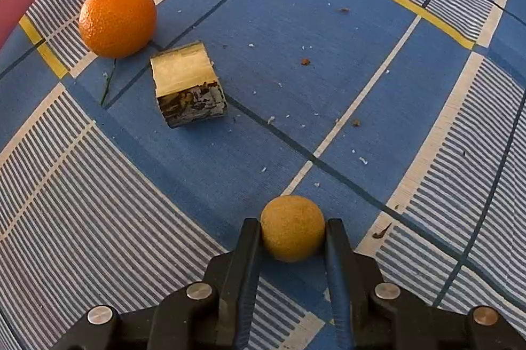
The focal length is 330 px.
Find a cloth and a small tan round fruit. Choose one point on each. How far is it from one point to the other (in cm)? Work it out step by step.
Cloth: at (499, 137), depth ~ 14.0 cm
Small tan round fruit: at (291, 220), depth ~ 11.0 cm
Offset across the image ~ 10.7 cm
Depth offset = 14.0 - 11.0 = 3.0 cm
Distance = sqrt(offset across the image**2 + depth offset**2) = sqrt(10.7**2 + 3.0**2) = 11.1 cm
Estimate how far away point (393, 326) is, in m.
0.066
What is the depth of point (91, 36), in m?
0.133
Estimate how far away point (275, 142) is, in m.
0.140
